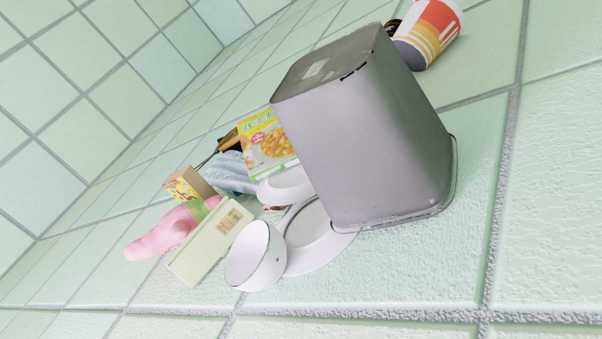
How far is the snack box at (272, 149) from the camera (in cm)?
90.8
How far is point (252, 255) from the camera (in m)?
0.653
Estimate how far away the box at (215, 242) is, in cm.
88.7
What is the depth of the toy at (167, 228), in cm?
94.3
